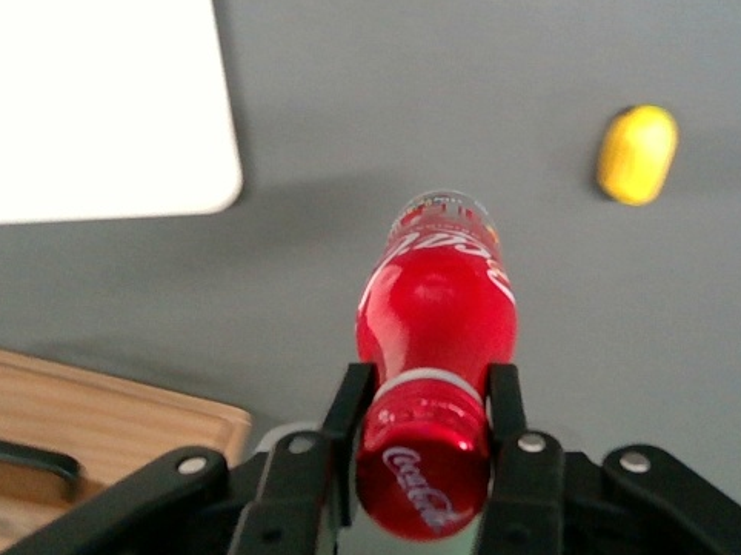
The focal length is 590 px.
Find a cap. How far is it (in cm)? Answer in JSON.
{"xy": [425, 466], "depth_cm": 11.1}
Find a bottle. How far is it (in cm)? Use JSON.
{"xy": [438, 302], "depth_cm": 16.4}
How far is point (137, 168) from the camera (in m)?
0.477
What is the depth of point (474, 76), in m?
0.473
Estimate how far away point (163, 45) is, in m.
0.444
